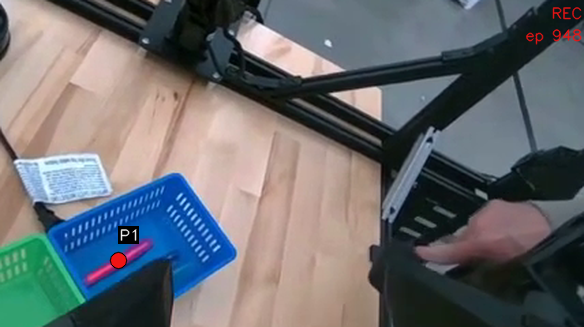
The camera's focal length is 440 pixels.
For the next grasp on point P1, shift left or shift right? Left.
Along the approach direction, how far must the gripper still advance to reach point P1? About 31.4 cm.
